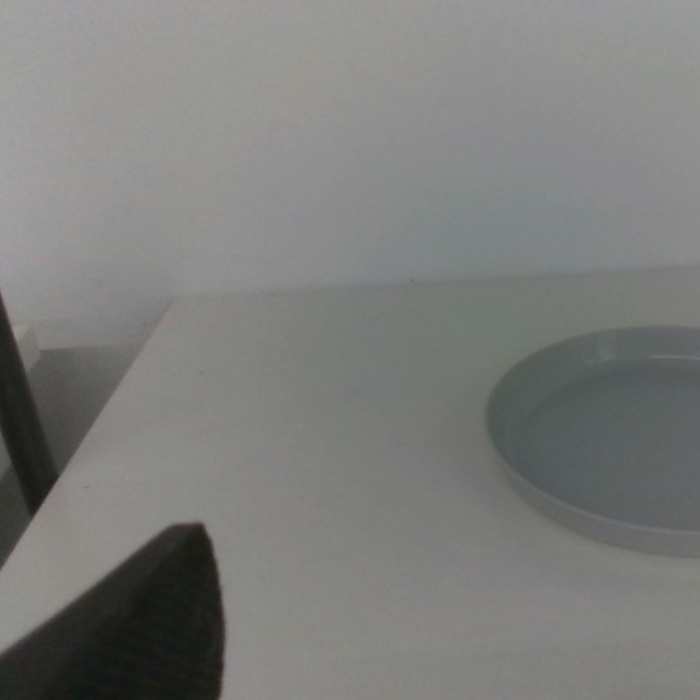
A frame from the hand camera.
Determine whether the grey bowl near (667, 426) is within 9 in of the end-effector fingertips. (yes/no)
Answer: No.
